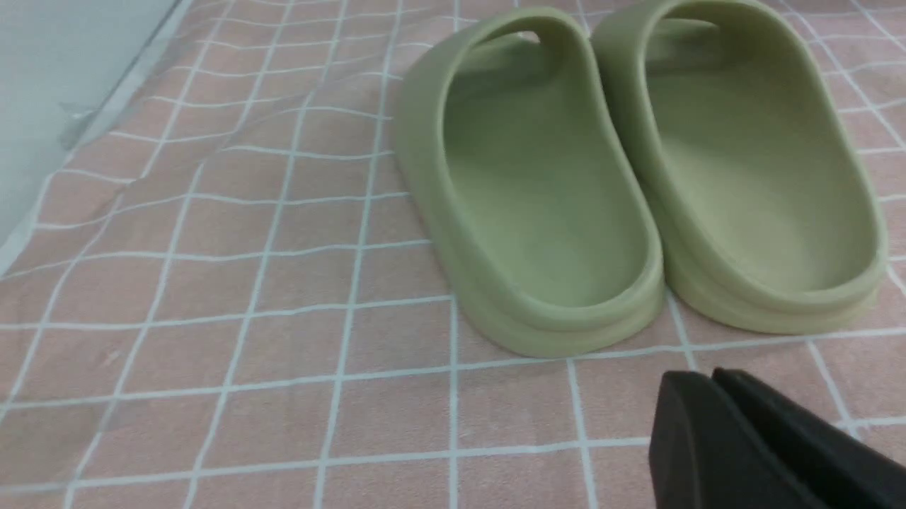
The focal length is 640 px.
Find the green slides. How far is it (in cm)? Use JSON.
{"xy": [546, 191], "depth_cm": 31.9}
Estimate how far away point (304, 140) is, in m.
0.39
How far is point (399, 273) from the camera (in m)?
0.31
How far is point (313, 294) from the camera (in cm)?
30.7
